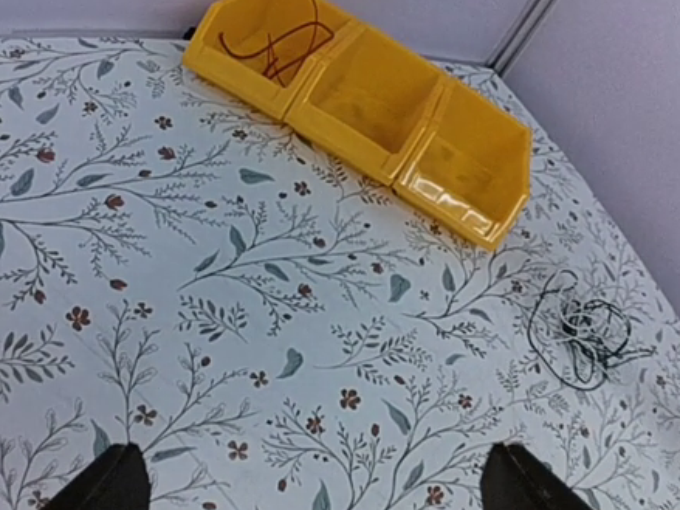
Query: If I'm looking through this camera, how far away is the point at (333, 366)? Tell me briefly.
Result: Estimated at 15.2 in.
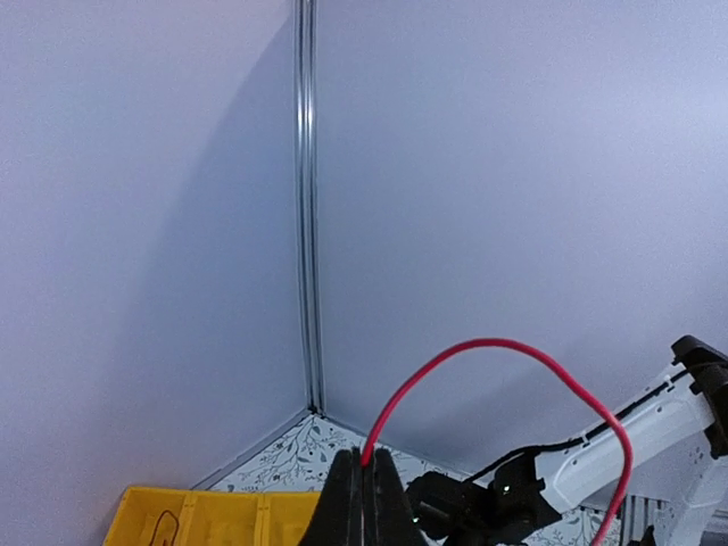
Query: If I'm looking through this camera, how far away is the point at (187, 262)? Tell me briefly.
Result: Estimated at 22.4 in.
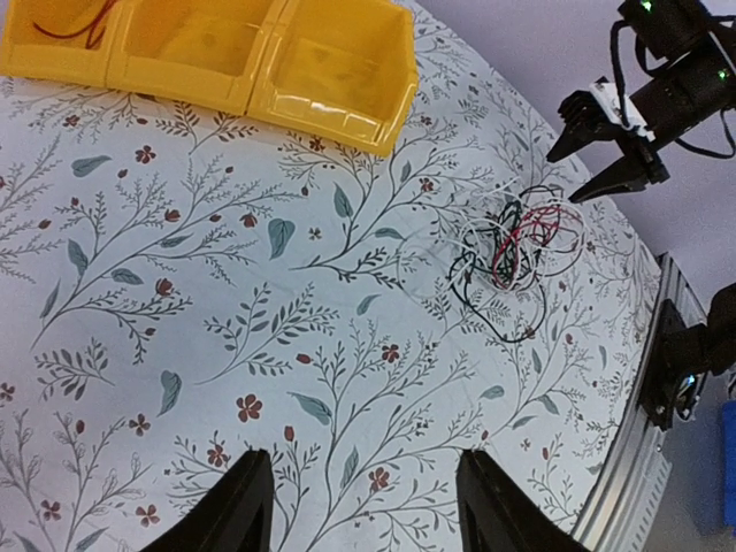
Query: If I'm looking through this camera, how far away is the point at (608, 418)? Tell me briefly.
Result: Estimated at 13.0 in.
